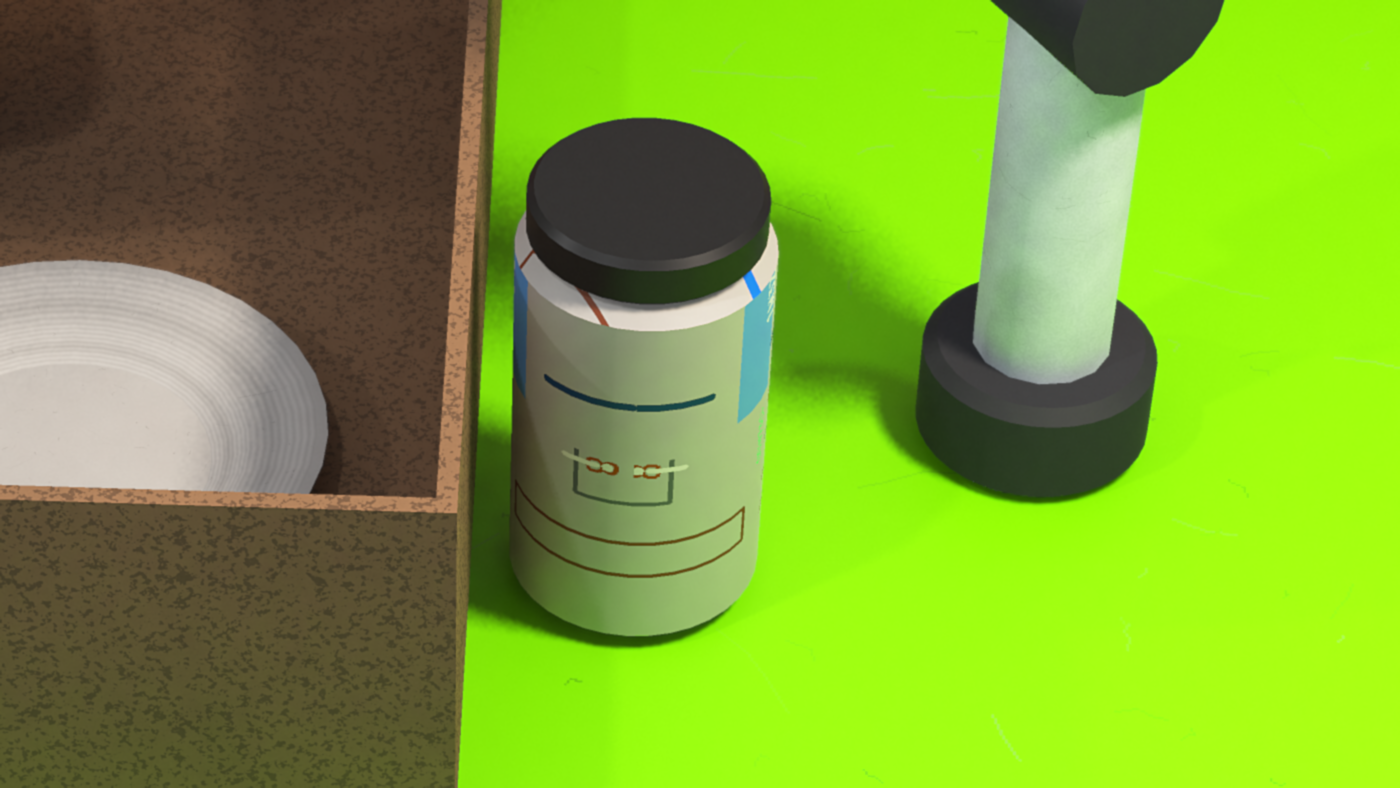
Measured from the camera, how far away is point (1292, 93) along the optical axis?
4.615ft

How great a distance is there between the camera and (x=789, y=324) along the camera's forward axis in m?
1.306

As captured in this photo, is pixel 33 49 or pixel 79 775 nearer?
pixel 79 775

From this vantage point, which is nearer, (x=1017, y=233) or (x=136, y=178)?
(x=1017, y=233)

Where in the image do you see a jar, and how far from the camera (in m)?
(640,375), 1.129 m

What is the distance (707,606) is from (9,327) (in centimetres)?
23.5

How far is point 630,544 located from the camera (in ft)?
3.835

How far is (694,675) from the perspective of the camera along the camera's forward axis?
3.903ft

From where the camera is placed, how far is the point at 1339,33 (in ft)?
4.702

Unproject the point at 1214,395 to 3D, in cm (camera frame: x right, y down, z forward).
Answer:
(15.6, 0.0, 129.0)

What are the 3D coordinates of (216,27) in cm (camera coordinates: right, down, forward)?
(-15.9, -12.1, 140.4)

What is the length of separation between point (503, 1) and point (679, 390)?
1.070 feet

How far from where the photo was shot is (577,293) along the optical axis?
1.123 m

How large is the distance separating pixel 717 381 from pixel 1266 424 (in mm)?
219

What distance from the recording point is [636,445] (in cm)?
114.5

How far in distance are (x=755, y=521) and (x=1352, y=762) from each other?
0.586 ft

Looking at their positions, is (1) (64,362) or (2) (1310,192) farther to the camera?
(2) (1310,192)

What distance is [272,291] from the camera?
4.275ft
